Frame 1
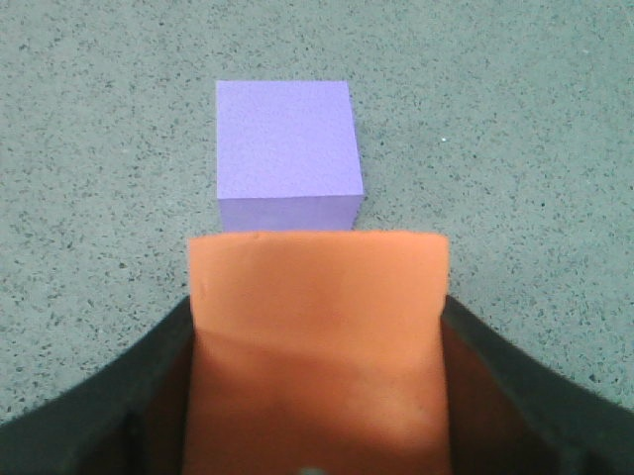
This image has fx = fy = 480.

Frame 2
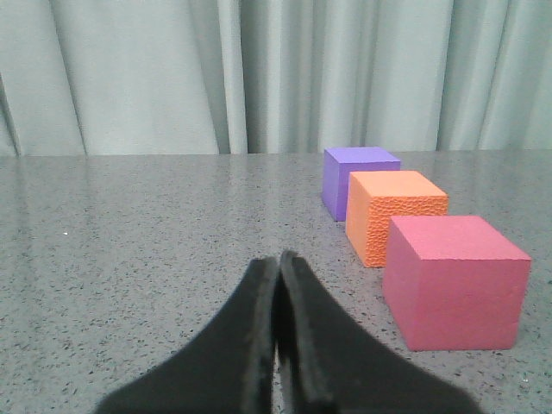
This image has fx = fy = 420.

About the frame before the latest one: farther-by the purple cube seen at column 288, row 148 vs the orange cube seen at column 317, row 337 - 109 millimetres.
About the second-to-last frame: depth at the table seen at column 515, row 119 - 305 millimetres.
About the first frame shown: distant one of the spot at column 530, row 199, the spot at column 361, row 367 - The spot at column 530, row 199.
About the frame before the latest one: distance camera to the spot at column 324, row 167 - 204 millimetres.
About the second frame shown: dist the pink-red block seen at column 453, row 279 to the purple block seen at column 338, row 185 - 188 millimetres.
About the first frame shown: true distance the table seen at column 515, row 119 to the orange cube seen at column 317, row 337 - 255 millimetres.
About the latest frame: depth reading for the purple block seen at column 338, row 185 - 406 millimetres.
